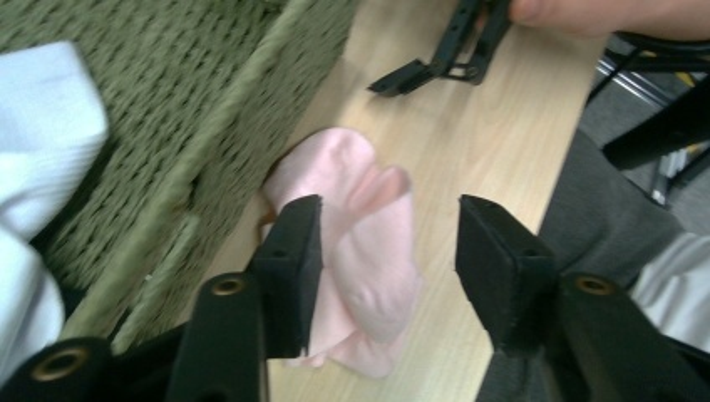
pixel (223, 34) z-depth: 23.3 centimetres
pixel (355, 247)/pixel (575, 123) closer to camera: pixel (355, 247)
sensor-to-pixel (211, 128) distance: 10.8 centimetres
